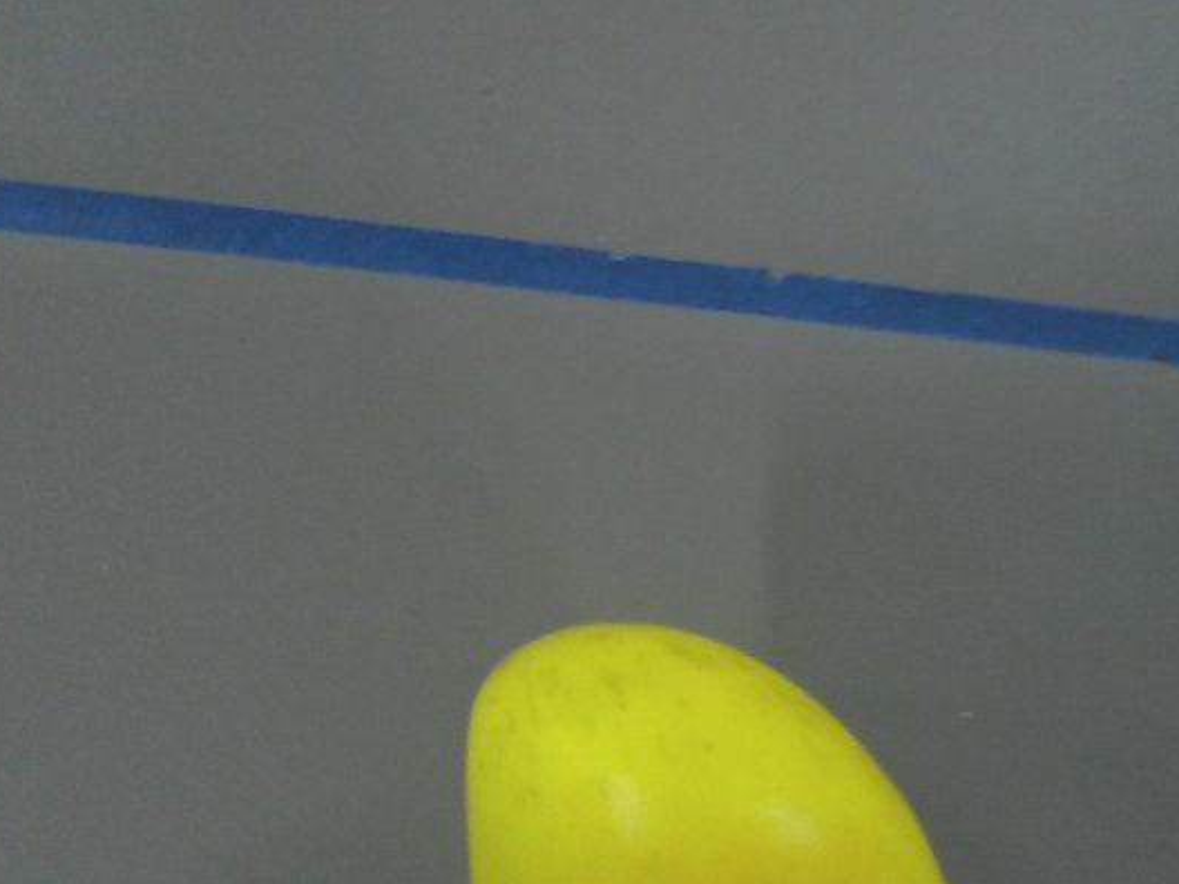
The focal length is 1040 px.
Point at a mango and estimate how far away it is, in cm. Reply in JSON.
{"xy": [700, 865], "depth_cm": 14.2}
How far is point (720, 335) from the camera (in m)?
0.217
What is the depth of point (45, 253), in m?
0.204
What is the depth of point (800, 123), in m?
0.219
